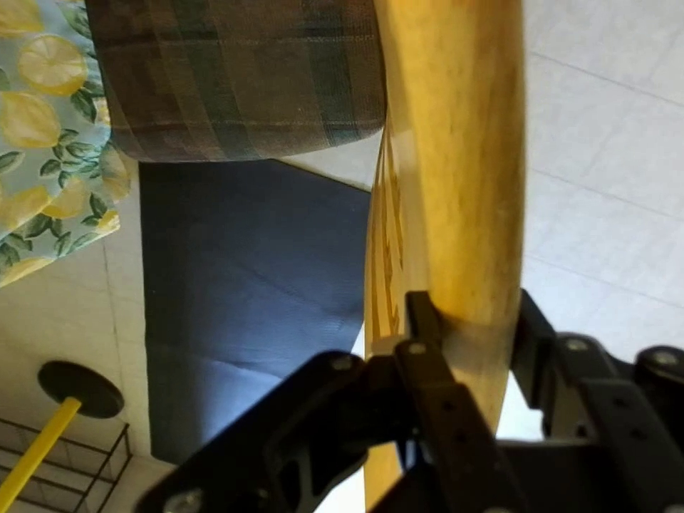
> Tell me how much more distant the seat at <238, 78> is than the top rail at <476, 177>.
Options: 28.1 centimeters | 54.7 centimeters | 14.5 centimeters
54.7 centimeters
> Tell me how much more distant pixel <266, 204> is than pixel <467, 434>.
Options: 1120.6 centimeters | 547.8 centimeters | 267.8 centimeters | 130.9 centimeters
130.9 centimeters
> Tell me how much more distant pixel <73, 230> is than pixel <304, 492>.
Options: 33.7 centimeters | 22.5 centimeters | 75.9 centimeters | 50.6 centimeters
75.9 centimeters
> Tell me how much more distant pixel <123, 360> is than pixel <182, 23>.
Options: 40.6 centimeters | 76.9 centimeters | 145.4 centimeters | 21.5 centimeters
145.4 centimeters
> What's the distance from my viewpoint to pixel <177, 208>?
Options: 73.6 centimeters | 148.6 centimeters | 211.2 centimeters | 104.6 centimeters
148.6 centimeters
